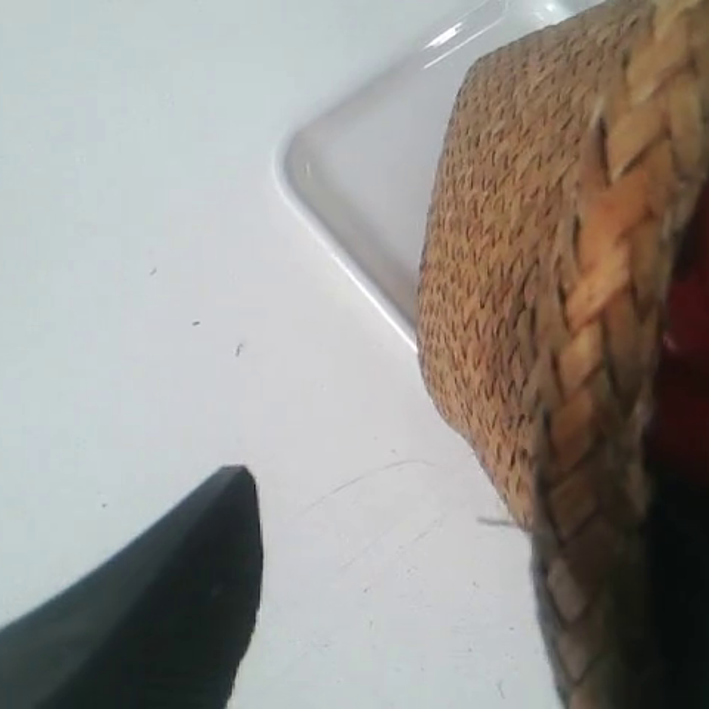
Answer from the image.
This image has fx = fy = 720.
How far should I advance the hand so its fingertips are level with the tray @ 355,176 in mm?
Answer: 269
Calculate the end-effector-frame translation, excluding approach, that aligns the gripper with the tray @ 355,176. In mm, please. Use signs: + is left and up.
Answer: [+37, +12]
